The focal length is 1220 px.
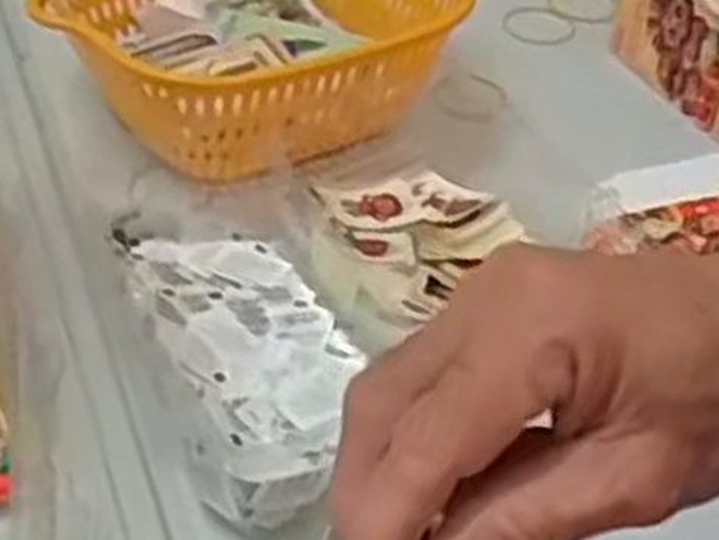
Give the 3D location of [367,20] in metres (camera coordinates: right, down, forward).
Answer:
(0.005, -0.149, 0.739)

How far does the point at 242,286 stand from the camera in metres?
0.541

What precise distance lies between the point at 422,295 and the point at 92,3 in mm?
280

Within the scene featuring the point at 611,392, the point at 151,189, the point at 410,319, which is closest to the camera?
the point at 611,392

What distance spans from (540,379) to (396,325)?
0.811ft

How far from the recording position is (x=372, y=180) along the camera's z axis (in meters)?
0.614

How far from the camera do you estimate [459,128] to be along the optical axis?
0.670m

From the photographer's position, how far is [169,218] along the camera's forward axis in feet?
1.866

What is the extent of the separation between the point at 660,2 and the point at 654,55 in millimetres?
32

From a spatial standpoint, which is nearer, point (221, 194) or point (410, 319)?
point (410, 319)

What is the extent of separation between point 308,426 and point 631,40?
1.230 feet

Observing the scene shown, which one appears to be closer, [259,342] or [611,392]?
[611,392]

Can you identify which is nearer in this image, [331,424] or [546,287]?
[546,287]

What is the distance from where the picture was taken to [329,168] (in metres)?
0.630

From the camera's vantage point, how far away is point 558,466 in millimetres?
295

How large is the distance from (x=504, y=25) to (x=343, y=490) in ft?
1.731

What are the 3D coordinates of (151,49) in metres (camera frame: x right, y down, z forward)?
(-0.116, -0.122, 0.678)

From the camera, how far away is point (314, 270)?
555mm

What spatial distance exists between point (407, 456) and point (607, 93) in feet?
1.623

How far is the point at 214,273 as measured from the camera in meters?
0.544

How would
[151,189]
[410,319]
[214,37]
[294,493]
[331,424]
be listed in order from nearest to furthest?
[294,493] → [331,424] → [410,319] → [151,189] → [214,37]

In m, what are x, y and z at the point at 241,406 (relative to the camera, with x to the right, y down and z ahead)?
(-0.047, 0.054, 0.479)

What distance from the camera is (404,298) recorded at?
1.781 ft
